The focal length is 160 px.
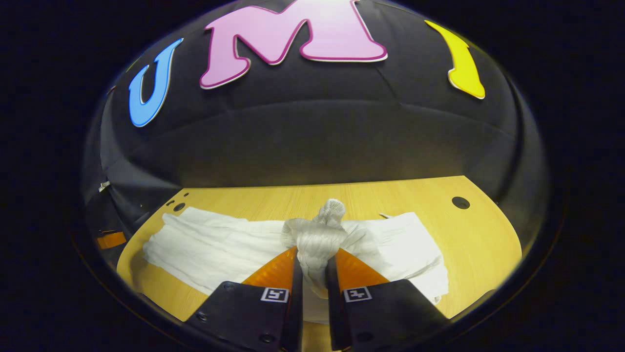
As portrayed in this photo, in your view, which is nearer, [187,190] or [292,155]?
[292,155]

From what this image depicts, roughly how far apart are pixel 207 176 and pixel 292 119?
34.5 cm

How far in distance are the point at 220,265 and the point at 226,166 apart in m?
0.292

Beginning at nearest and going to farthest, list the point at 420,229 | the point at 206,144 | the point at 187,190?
1. the point at 420,229
2. the point at 206,144
3. the point at 187,190

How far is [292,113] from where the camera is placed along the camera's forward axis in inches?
11.25

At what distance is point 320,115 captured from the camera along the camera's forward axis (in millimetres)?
289

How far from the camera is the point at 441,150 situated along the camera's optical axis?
0.319 metres

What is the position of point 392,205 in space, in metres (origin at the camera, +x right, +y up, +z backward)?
(0.179, -0.064, -0.316)

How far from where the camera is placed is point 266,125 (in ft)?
0.997

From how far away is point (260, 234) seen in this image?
264mm

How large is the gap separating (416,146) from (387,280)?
366 mm

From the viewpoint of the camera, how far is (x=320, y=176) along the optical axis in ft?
1.323

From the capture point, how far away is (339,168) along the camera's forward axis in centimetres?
38.3

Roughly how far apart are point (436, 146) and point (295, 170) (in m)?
0.389

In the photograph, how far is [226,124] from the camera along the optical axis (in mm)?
299

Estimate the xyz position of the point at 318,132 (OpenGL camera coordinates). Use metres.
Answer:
(0.010, 0.113, -0.316)

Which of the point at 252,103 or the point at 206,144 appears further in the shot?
the point at 206,144

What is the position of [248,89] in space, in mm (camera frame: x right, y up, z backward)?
(-130, 205, -243)

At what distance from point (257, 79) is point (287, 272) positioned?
13.27 inches

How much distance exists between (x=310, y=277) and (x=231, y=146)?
14.17 inches

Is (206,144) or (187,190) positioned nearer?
(206,144)

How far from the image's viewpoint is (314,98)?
0.862 ft

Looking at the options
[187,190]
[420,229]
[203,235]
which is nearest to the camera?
[420,229]
